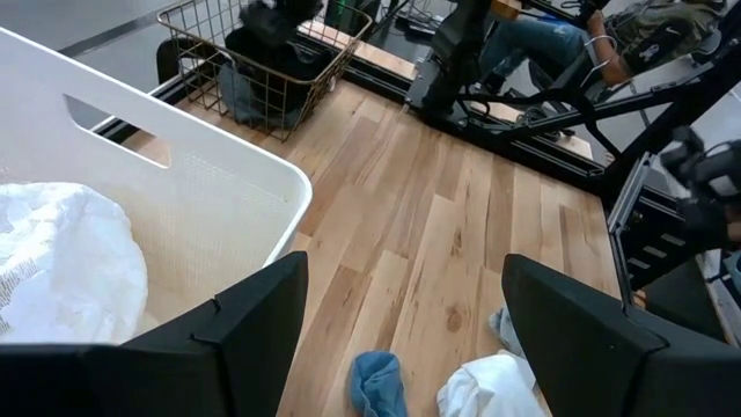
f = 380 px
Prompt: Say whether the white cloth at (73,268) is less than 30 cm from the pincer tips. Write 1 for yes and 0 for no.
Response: 1

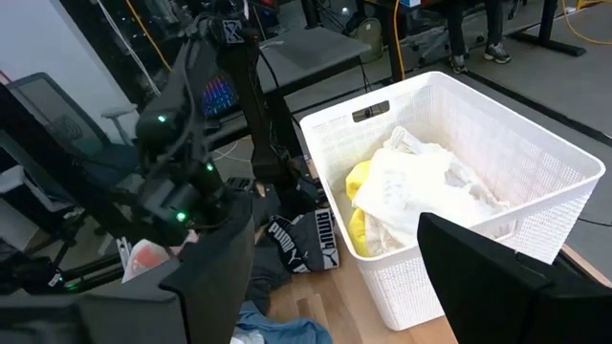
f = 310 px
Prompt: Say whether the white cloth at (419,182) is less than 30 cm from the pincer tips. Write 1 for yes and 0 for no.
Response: 0

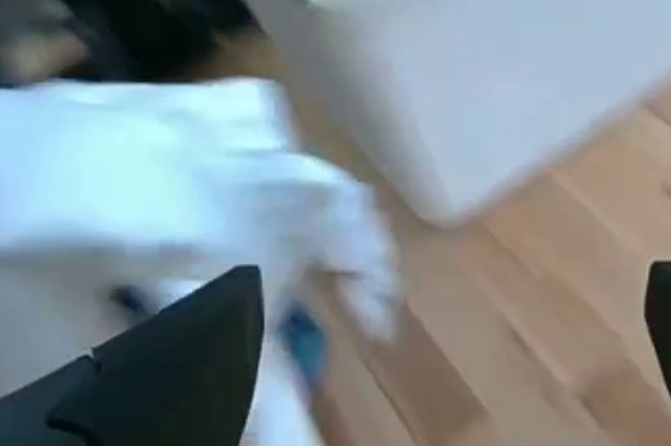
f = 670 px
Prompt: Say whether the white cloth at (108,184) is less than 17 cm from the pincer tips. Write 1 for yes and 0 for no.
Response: 1

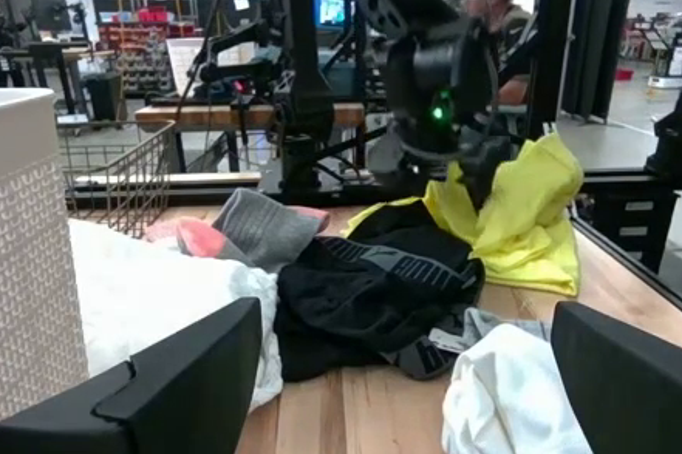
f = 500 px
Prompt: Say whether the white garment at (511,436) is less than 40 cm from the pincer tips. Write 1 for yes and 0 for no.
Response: 1

